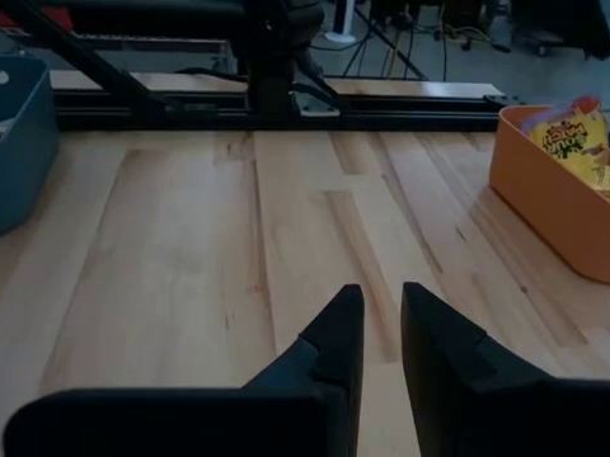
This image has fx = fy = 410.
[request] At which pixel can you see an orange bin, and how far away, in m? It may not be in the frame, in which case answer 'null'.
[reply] [595, 222], 0.326 m
